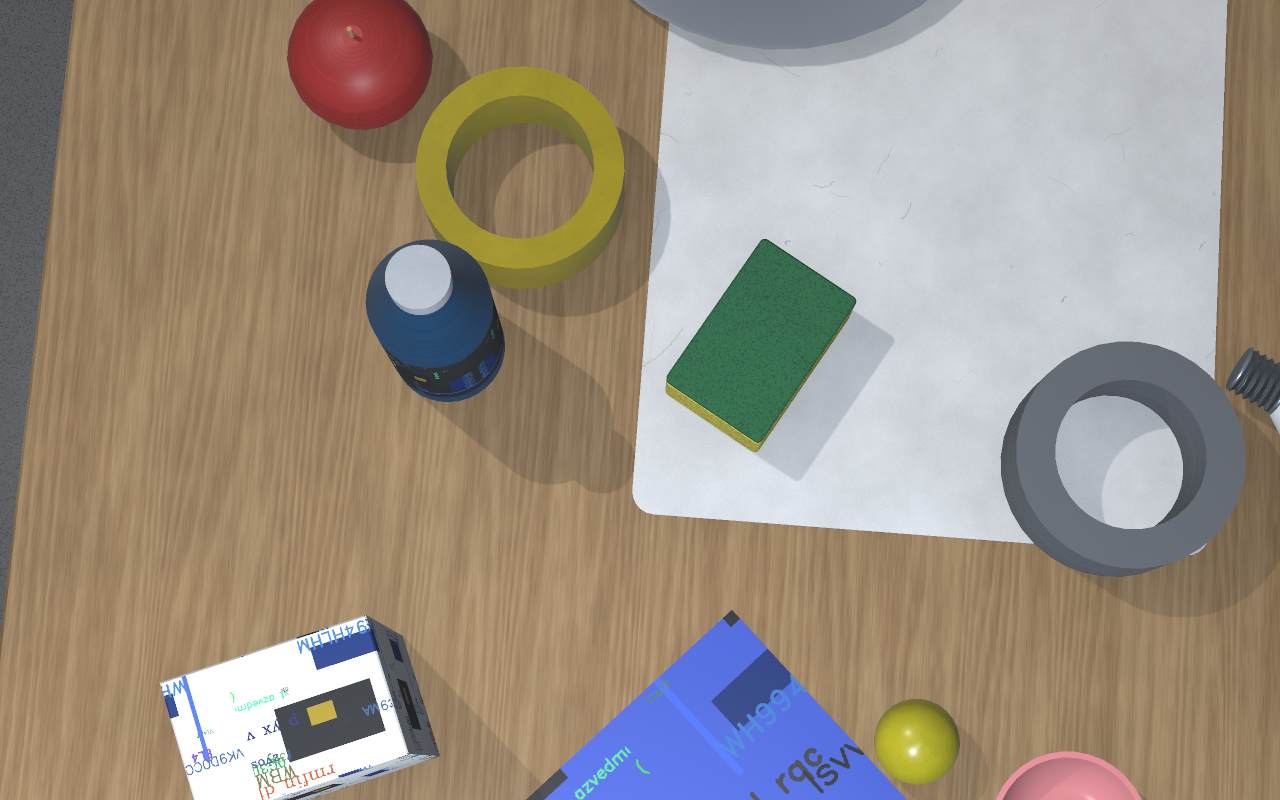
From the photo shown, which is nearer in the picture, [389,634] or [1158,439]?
[389,634]

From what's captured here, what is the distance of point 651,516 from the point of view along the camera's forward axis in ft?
3.744

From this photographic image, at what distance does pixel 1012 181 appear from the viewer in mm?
1171

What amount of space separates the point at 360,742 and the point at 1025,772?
1.131 feet

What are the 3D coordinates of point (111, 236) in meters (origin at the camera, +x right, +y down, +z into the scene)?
(-0.282, -0.087, 1.166)

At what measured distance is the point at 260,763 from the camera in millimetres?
964

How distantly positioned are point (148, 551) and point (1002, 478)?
446mm

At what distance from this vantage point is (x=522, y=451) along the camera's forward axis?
114.7cm

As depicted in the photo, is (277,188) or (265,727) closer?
(265,727)

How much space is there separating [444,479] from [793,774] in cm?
23.6

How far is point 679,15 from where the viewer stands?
3.834 feet

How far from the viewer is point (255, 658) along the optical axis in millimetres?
971

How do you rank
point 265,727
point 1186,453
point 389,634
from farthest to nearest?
point 1186,453
point 389,634
point 265,727

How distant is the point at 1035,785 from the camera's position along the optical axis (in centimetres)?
111.1

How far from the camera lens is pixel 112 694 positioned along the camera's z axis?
1.125 meters

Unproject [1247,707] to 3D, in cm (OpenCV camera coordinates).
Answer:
(31.2, 15.8, 112.5)

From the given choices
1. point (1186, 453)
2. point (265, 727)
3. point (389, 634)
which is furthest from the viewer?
point (1186, 453)

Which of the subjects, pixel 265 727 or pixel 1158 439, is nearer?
pixel 265 727

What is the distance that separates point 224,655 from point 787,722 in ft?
0.957

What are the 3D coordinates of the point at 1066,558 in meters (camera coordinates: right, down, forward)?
(0.218, 0.081, 1.117)

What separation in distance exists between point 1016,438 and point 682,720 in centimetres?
22.1

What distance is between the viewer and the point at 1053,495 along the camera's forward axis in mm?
1094

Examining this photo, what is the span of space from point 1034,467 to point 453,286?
1.012ft
